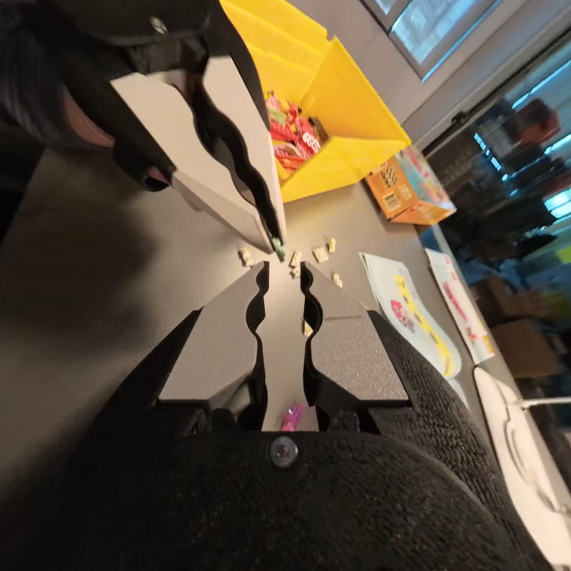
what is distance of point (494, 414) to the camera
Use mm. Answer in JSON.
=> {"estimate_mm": 374}
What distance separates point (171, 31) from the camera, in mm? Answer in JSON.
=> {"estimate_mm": 110}
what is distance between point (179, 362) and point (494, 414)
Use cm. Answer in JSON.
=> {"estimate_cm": 50.0}
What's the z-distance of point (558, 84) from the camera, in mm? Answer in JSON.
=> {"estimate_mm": 2964}
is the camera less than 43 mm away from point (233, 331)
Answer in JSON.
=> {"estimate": false}
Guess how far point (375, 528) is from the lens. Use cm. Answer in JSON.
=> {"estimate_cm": 4.0}
